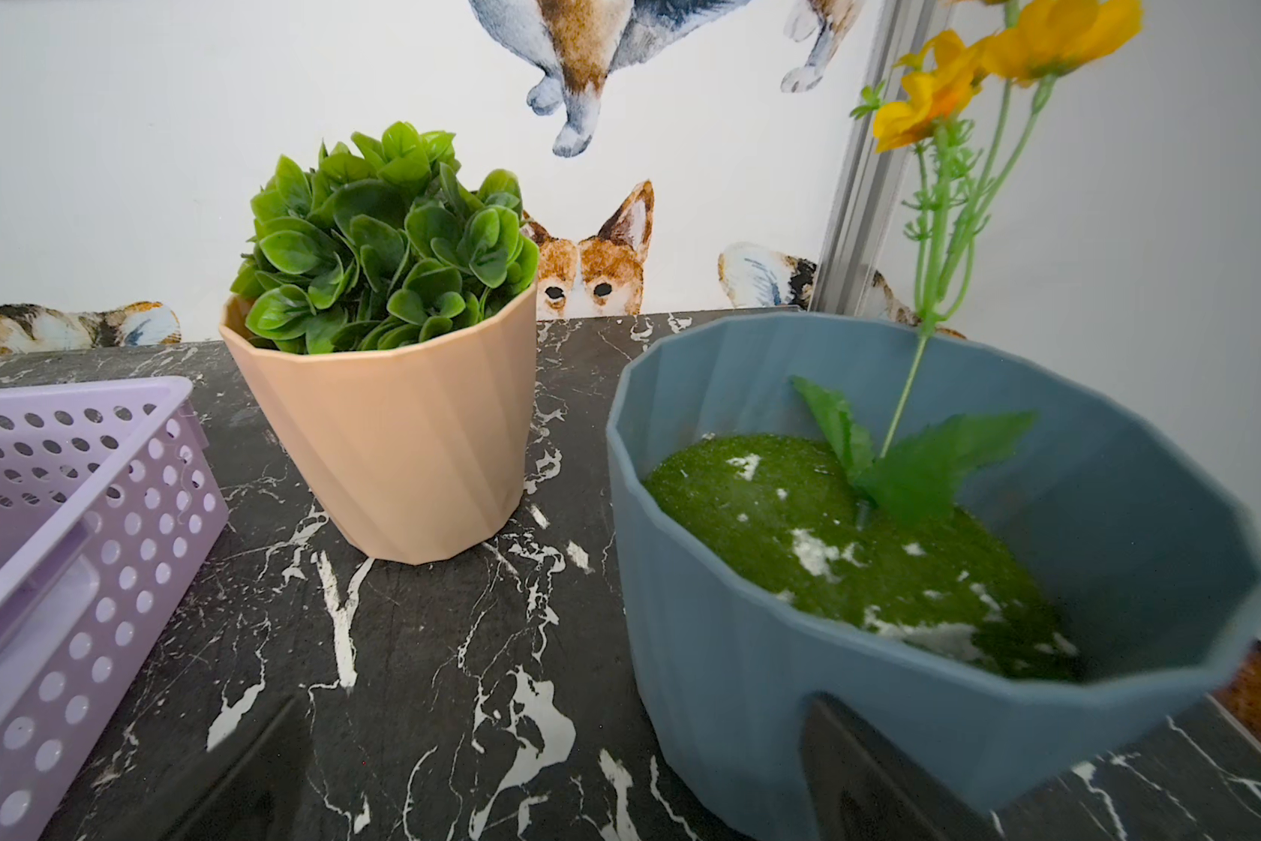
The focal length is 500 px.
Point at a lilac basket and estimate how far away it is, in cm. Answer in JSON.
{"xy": [85, 438], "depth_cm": 26.5}
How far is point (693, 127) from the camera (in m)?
0.428
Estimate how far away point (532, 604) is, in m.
0.241
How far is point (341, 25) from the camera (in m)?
0.389
